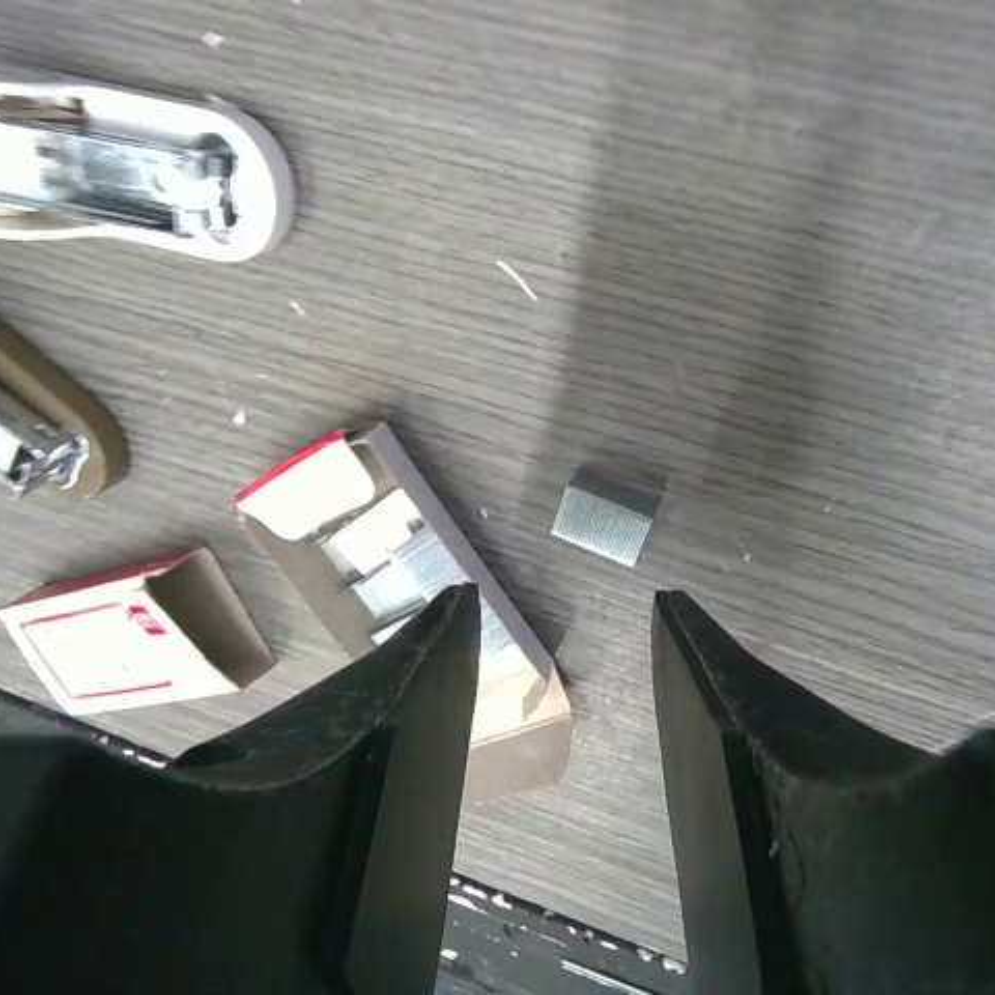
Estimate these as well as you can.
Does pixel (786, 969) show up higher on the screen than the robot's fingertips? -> no
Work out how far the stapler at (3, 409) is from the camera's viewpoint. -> ~18.4 cm
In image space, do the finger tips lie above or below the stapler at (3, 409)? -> below
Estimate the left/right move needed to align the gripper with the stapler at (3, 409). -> 12.9 cm left
